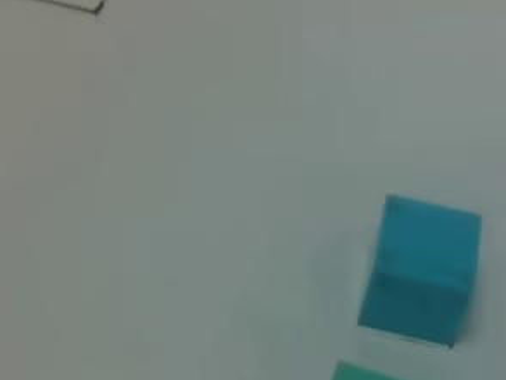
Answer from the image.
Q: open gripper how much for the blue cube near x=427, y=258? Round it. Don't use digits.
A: four centimetres
